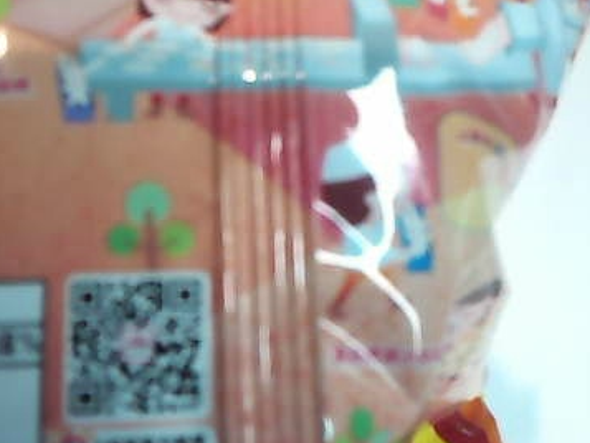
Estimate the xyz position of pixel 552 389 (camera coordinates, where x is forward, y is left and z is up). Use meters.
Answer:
(0.294, -0.098, -0.063)

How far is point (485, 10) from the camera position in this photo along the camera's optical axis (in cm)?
8.2

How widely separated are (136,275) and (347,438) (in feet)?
0.072

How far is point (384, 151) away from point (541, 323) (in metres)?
0.252

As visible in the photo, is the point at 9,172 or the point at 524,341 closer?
the point at 9,172

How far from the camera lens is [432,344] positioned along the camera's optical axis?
0.069 meters

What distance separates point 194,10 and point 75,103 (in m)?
0.013

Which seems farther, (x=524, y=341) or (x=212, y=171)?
(x=524, y=341)

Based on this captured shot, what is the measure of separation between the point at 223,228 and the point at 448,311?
0.93 inches

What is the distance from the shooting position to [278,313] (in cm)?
6.2

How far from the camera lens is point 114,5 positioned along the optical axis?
65mm

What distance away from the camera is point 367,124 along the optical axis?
0.226ft

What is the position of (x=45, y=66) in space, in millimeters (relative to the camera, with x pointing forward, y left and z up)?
(63, 21, 13)

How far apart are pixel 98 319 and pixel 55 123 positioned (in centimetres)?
1.7

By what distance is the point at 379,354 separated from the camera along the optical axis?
66 mm

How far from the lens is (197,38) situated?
0.065m

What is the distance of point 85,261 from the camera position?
61mm

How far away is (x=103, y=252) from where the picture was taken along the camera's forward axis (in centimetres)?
6.1

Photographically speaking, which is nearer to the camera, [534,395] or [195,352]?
[195,352]

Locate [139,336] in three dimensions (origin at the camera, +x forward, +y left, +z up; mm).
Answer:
(60, 13, -9)

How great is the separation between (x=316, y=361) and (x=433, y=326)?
1.3 centimetres
